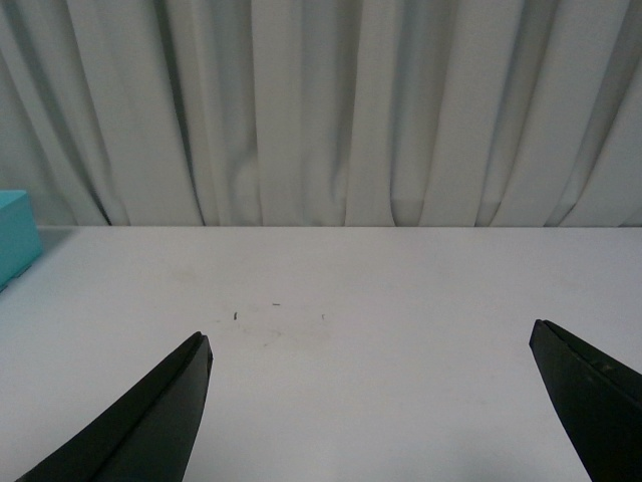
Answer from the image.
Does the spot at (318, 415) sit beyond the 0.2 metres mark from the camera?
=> yes
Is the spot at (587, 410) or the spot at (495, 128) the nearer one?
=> the spot at (587, 410)
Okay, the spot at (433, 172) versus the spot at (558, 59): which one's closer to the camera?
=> the spot at (558, 59)
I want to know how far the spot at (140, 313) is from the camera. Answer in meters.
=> 0.503 metres
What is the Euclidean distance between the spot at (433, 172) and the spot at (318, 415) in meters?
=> 0.390 metres
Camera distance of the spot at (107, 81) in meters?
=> 0.536 metres
